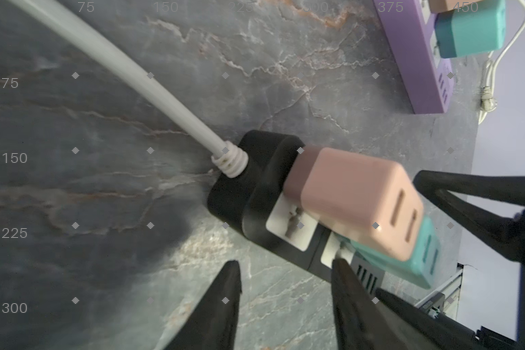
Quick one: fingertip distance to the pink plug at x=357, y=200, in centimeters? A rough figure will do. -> 4 cm.
